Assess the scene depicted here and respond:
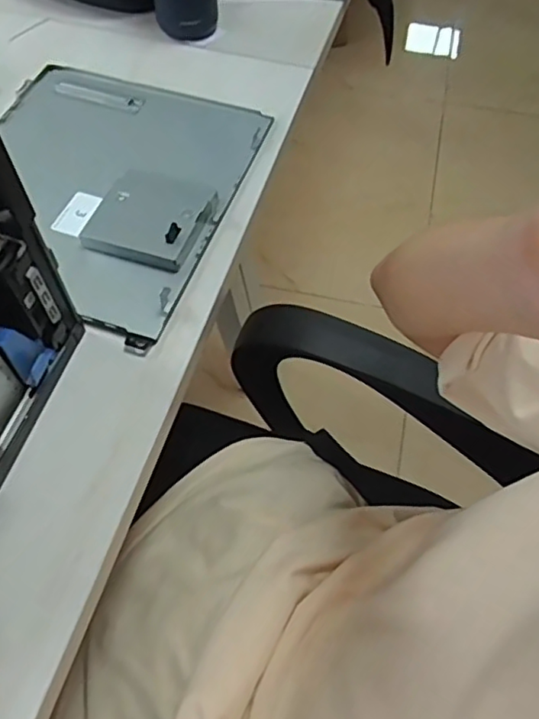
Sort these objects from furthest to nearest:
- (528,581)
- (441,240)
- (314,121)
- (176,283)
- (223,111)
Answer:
(314,121)
(223,111)
(176,283)
(528,581)
(441,240)

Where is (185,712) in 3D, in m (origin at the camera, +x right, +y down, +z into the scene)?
(-0.056, 0.234, 0.411)

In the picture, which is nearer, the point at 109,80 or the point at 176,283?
the point at 176,283

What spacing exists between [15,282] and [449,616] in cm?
33.8

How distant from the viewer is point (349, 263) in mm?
1712

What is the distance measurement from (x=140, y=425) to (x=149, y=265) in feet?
0.48

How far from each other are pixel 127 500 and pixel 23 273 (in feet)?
0.58

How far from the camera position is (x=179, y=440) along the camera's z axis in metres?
0.61

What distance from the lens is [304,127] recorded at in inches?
68.13

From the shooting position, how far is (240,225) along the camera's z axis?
1.833 ft

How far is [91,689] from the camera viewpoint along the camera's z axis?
473 mm

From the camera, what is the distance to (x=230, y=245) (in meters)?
0.54

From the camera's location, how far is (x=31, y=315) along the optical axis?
43.1 cm

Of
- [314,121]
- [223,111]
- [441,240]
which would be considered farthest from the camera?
[314,121]

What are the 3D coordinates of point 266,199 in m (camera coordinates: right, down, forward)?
(-0.007, -0.444, 1.676)

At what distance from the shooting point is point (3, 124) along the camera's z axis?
2.076 ft

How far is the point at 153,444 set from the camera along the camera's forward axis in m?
0.46

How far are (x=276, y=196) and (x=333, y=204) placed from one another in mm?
161

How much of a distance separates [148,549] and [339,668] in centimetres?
19.5

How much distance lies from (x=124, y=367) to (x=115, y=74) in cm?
38.8

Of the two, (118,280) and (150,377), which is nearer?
(150,377)

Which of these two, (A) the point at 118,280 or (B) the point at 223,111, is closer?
(A) the point at 118,280

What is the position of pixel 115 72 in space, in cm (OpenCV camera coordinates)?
(-17.4, -32.5, 68.1)
